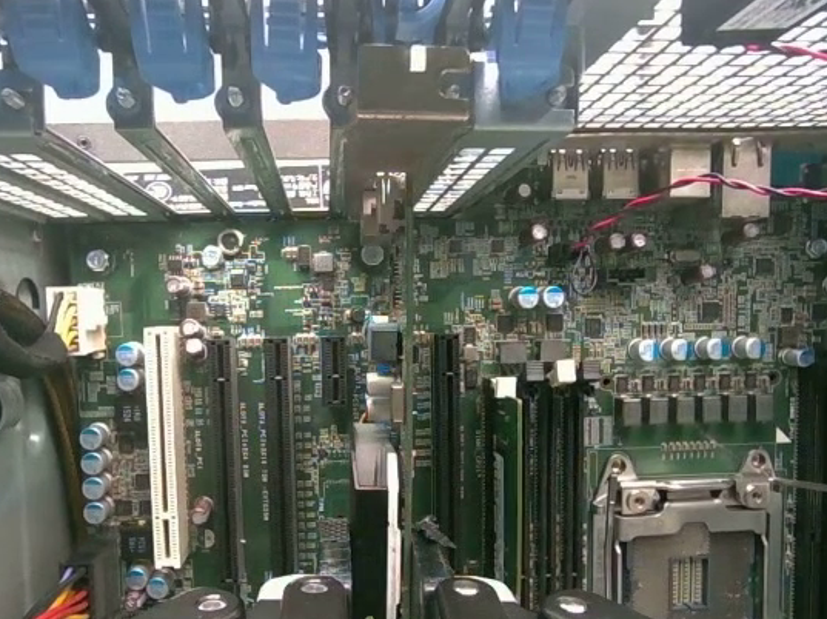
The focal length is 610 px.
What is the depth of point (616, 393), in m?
0.230
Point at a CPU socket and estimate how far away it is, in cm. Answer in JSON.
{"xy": [684, 547], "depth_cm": 23.3}
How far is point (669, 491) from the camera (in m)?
0.229
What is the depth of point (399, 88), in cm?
10.9
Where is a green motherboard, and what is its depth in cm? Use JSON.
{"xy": [261, 270], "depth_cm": 22.3}
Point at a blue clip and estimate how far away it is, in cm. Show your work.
Position in the image: (167, 39)
Opposite edges: (136, 51), (206, 38)
Size in pixels = √((206 − 136)² + (51 − 38)²) = 71 px
Physical size ≈ 1.2 cm
Depth = focal length × physical size / size in pixels = 610 × 1.2 / 71 = 10.3 cm
